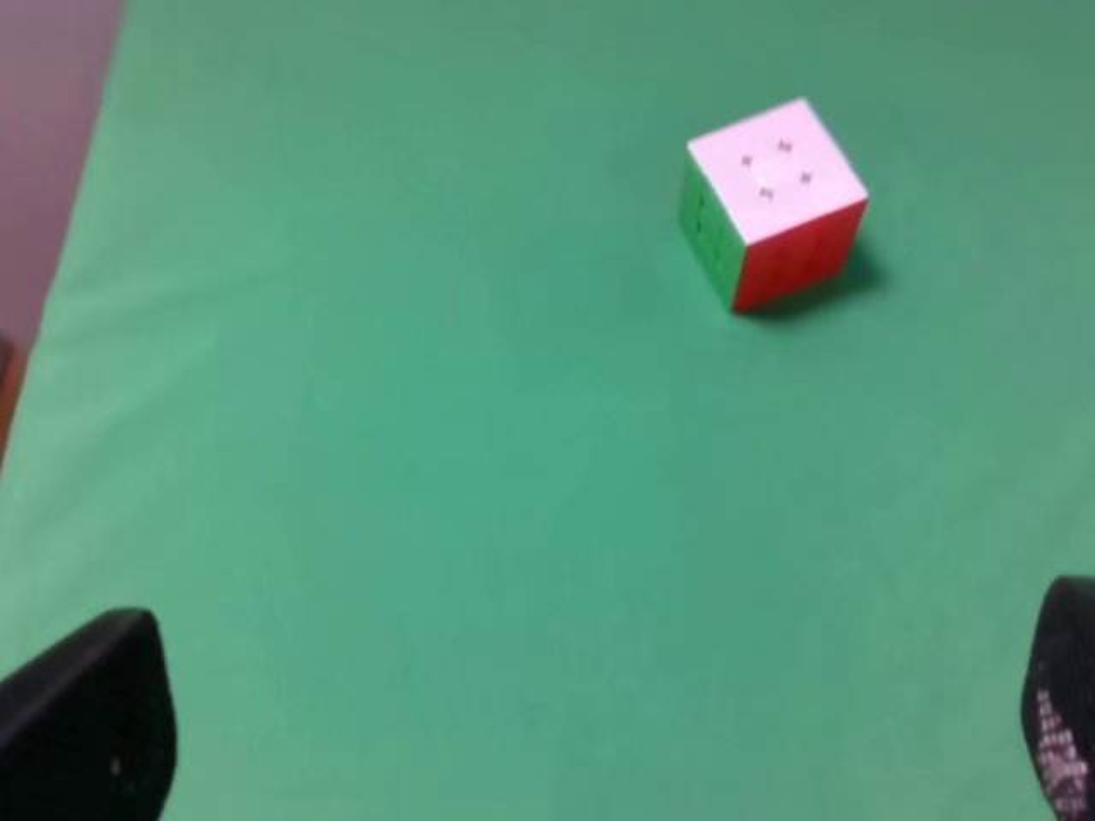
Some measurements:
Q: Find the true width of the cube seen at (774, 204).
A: about 7.4 cm
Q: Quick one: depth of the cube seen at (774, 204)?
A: about 41.2 cm
